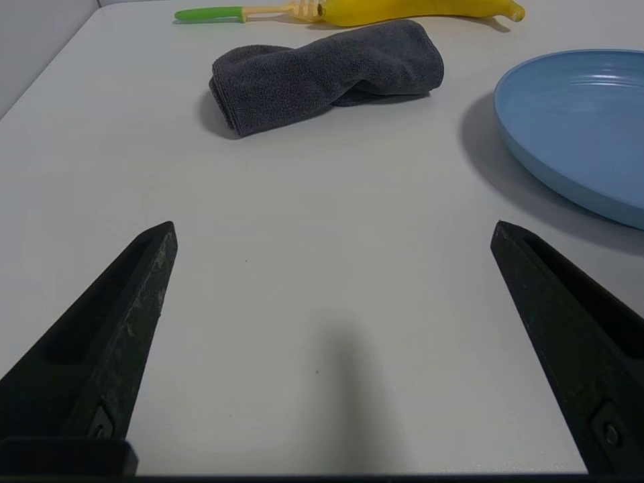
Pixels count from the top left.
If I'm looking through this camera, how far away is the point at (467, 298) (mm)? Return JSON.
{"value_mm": 207}
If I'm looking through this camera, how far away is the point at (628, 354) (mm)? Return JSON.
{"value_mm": 83}
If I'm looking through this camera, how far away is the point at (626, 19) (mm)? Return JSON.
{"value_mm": 451}
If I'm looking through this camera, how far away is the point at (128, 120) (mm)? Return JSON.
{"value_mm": 323}
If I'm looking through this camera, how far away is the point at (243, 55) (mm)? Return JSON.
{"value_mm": 305}
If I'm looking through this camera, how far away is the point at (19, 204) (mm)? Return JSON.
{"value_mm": 255}
